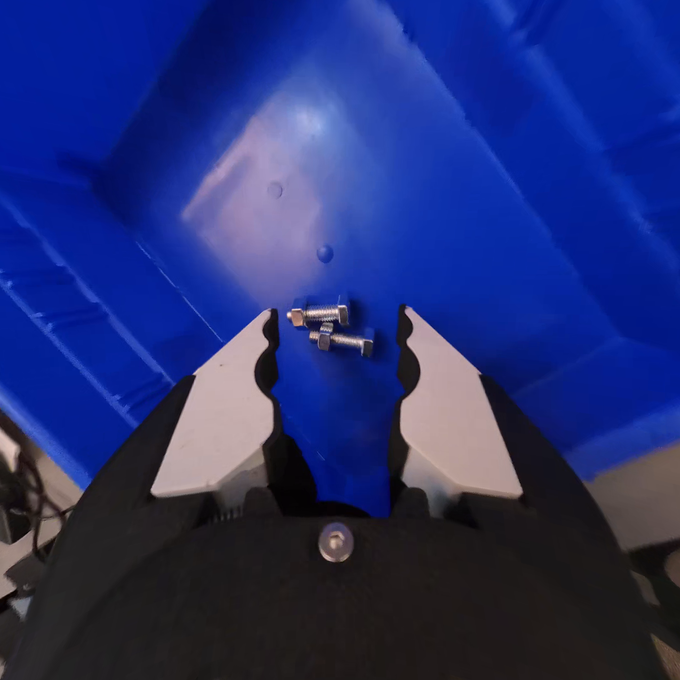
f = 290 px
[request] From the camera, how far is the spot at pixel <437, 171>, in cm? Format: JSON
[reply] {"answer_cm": 14.5}
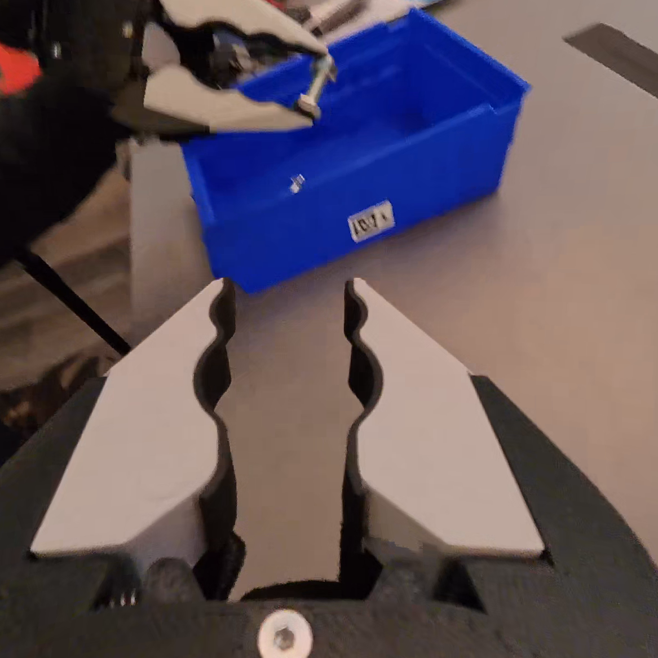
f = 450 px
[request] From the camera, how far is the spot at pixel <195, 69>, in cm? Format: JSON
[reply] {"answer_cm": 29.3}
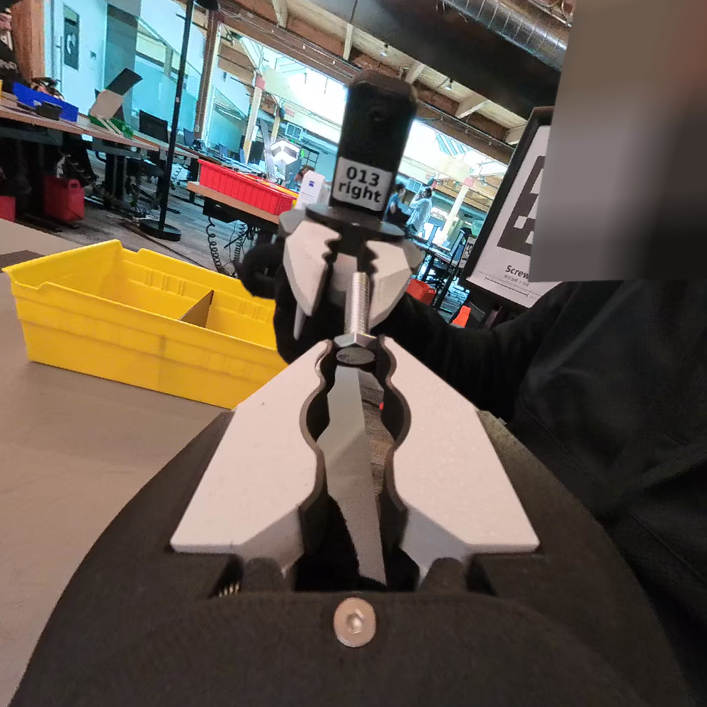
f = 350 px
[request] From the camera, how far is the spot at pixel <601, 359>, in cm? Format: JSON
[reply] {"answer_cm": 28.3}
